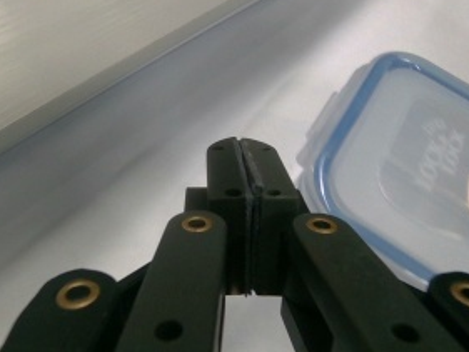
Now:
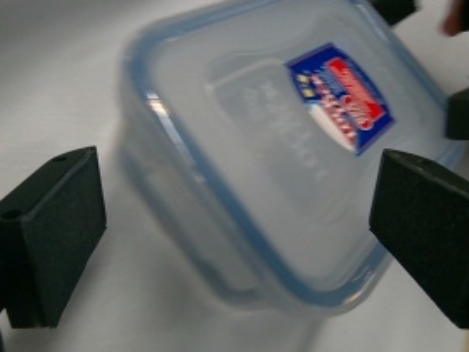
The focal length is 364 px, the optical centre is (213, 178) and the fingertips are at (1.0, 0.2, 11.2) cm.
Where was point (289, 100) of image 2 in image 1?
[463, 157]
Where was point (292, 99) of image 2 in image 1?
[468, 158]
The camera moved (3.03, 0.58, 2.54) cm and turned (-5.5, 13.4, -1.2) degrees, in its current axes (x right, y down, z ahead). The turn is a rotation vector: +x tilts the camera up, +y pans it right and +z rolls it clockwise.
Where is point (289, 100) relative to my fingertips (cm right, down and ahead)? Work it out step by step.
Same point in image 1: (463, 157)
Lens distortion: small
With the camera's turn undone = (463, 157) rotated by (5.5, -13.4, 1.2) degrees = (356, 130)
Disparity in x = 356 - 289 = 67 px
Pixels from centre = 356 - 213 = 143 px
Depth = (focal length · move right - pixels from centre · move ahead) / disparity = (364 · 3.03 - 143 · 2.54) / 67 = (1102.92 - 363.22) / 67 = 739.7 / 67 = 11.0 cm
Right of the camera = (x - centre x) · depth / focal length = (289 - 213) · 11.0 / 364 = 2.3 cm
Down from the camera = (y - centre y) · depth / focal length = (100 - 178) · 11.0 / 364 = -2.4 cm
Offset = (right, down, depth) - fingertips = (2.3, -2.4, 11.0) - (1.0, 0.2, 11.2) = (1.3, -2.6, -0.2) cm
Between the fingers? no
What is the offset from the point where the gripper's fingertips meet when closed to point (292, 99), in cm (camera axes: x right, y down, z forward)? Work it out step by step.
Same point in image 1: (468, 158)
Lens distortion: small
With the camera's turn undone = (468, 158) rotated by (5.5, -13.4, 1.2) degrees = (359, 131)
Disparity in x = 359 - 292 = 67 px
Pixels from centre = 359 - 213 = 146 px
Depth = (focal length · move right - pixels from centre · move ahead) / disparity = (364 · 3.03 - 146 · 2.54) / 67 = (1102.92 - 370.84) / 67 = 732.08 / 67 = 10.9 cm
Right of the camera = (x - centre x) · depth / focal length = (292 - 213) · 10.9 / 364 = 2.4 cm
Down from the camera = (y - centre y) · depth / focal length = (99 - 178) · 10.9 / 364 = -2.4 cm
Offset = (right, down, depth) - fingertips = (2.4, -2.4, 10.9) - (1.0, 0.2, 11.2) = (1.4, -2.6, -0.3) cm
Between the fingers? no
